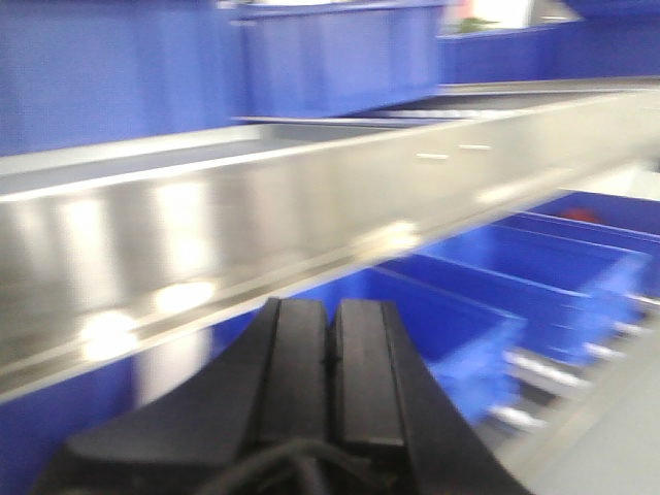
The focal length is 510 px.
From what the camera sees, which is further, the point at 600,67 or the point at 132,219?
the point at 600,67

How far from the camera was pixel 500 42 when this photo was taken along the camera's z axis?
127.6 cm

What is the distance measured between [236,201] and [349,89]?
0.58 metres

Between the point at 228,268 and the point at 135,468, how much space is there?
259 millimetres

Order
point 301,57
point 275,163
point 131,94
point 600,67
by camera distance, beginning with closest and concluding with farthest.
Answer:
1. point 275,163
2. point 131,94
3. point 301,57
4. point 600,67

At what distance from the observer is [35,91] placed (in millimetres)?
493

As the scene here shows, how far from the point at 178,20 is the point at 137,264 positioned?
1.325 ft

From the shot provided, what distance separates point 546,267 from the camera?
1.21 meters

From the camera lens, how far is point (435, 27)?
903mm

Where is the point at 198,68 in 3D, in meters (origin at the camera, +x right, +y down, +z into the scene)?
(-0.150, -0.196, 0.642)

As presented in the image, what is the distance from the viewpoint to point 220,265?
0.31 meters

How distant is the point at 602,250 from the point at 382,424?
1.25m

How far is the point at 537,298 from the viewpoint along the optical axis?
1.03 metres

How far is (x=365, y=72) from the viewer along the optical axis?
0.85m

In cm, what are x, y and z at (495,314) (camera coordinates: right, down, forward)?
(31.8, 16.0, 91.3)

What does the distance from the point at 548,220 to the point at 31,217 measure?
132.7cm

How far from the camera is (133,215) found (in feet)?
0.89

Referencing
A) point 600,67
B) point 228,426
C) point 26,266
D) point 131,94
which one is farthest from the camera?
point 600,67

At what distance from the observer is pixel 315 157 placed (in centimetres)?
34.3

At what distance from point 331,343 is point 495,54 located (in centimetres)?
135.6

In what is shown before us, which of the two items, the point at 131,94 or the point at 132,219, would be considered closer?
the point at 132,219

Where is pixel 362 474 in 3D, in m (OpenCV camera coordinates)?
(0.006, 0.034, 0.069)

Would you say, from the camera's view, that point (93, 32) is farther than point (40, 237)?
Yes
